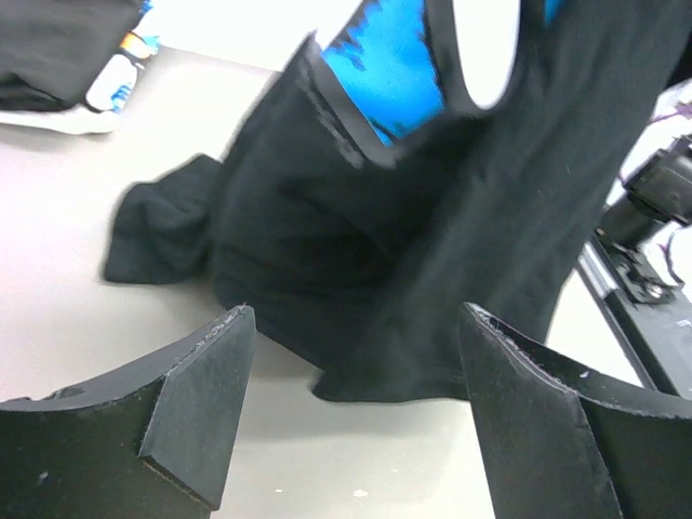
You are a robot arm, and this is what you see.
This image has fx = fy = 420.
Q: How far does the TCP still need to travel forward to reach the level of the black cloth at [56, 42]? No need to be exact.
A: 301 millimeters along the approach axis.
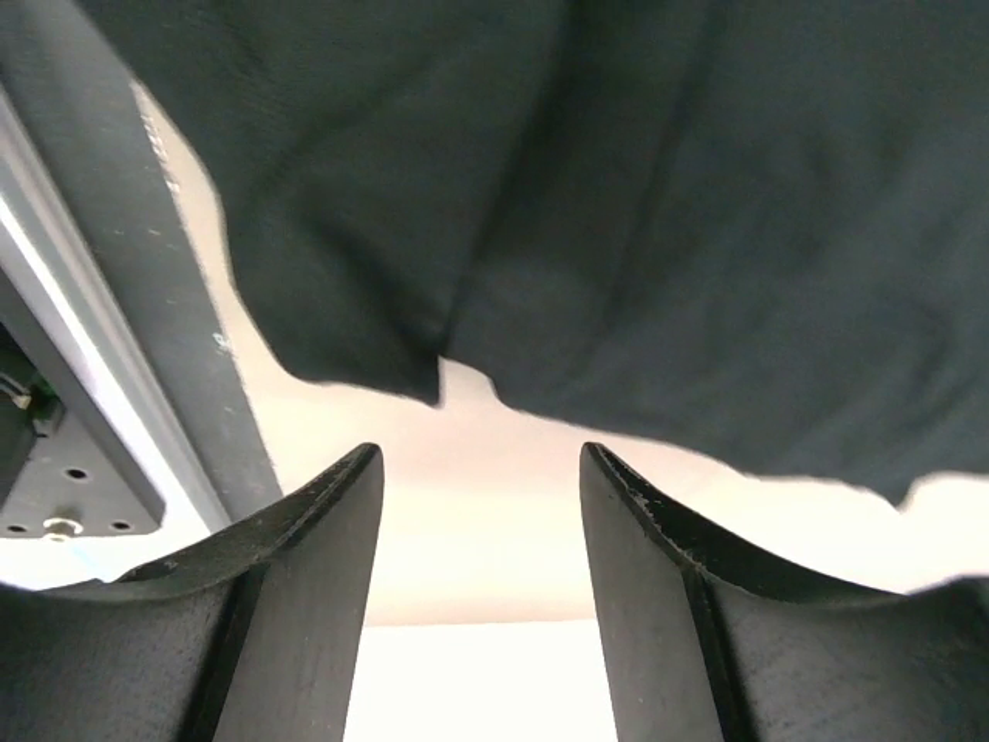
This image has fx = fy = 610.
Q: How far does the TCP still need to travel forward to reach the level of the black cloth at [691, 220]? No need to be exact.
A: 48 millimeters along the approach axis.
